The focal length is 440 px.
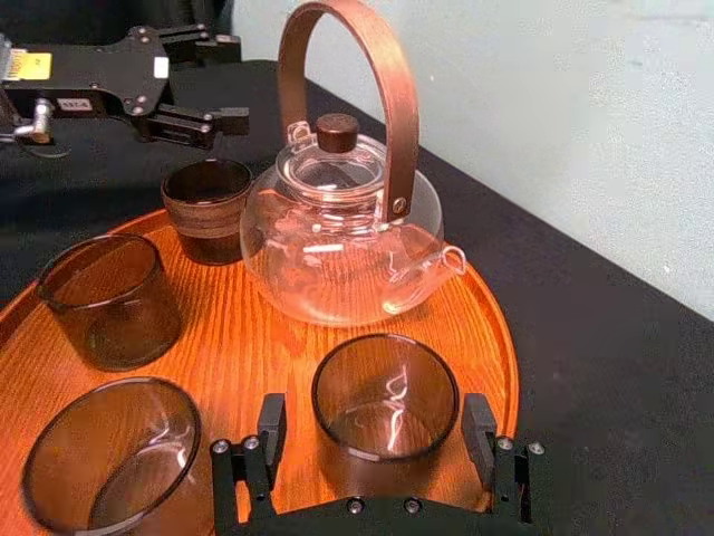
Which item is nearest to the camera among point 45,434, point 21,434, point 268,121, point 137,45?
point 45,434

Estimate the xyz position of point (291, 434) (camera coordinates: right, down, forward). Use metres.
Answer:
(-0.037, 0.088, 0.241)

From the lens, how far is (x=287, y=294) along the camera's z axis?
0.28m

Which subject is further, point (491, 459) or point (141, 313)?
point (141, 313)

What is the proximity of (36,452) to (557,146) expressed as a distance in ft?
1.34

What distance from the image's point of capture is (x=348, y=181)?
0.874 feet

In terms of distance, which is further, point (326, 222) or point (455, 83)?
point (455, 83)

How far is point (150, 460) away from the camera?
22.8 centimetres

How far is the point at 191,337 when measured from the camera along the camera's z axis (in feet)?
0.96

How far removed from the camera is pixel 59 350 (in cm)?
28.1

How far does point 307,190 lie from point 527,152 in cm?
24.8

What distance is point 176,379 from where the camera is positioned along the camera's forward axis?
0.27 metres

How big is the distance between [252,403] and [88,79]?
23.6 centimetres

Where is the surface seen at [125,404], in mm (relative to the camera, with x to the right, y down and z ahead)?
(-110, 61, 204)

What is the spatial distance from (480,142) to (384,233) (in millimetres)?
254

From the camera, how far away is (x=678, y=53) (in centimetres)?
28.6

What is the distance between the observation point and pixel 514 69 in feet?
1.29

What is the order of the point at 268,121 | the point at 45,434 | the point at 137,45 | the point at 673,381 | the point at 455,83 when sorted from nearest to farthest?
the point at 45,434 → the point at 673,381 → the point at 137,45 → the point at 455,83 → the point at 268,121

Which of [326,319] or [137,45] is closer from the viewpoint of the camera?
[326,319]

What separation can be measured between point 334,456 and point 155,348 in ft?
0.49

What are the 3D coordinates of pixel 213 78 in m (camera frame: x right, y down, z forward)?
(-0.235, -0.315, 0.702)

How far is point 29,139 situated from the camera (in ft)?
0.91

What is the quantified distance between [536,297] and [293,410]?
197mm
